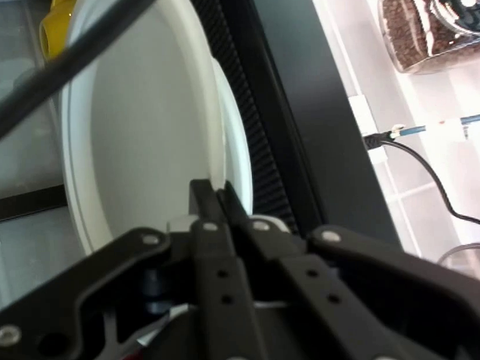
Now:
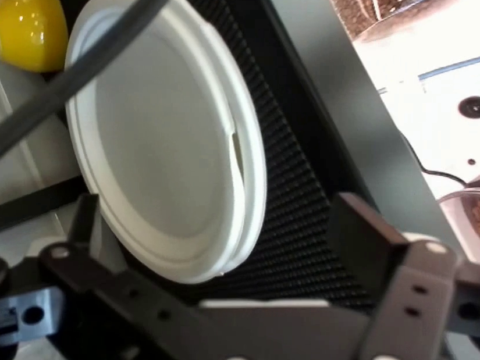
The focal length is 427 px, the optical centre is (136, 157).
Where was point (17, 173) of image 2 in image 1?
[51, 164]
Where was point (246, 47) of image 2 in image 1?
[247, 94]
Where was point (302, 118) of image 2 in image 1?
[285, 166]
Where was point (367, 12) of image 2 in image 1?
[419, 46]
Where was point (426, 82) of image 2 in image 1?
[470, 126]
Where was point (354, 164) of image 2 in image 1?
[322, 214]
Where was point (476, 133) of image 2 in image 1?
out of view
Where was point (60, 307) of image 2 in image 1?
on the gripper
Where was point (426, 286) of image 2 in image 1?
on the gripper
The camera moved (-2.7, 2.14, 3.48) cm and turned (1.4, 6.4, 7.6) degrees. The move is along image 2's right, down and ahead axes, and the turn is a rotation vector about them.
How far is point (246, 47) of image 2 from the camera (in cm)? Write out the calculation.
Match in image 1: (247, 94)
Lens distortion: small
With the camera's turn undone = (247, 94) rotated by (-1.4, -6.4, -7.6) degrees = (189, 95)
Parallax in x = 189 − 246 = -57 px
Pixels from centre = 189 − 136 = 53 px
Depth = (focal length × move right − pixels from centre × move ahead) ÷ parallax = (427 × (-2.7) − 53 × 3.48) ÷ (-57) = (-1152.9 − 184.44) ÷ (-57) = -1337.34 ÷ (-57) = 23.5 cm
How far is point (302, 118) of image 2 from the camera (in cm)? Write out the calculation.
Match in image 1: (285, 166)
Lens distortion: small
With the camera's turn undone = (285, 166) rotated by (-1.4, -6.4, -7.6) degrees = (234, 160)
Parallax in x = 234 − 302 = -68 px
Pixels from centre = 234 − 136 = 98 px
Depth = (focal length × move right − pixels from centre × move ahead) ÷ parallax = (427 × (-2.7) − 98 × 3.48) ÷ (-68) = (-1152.9 − 341.04) ÷ (-68) = -1493.94 ÷ (-68) = 22.0 cm
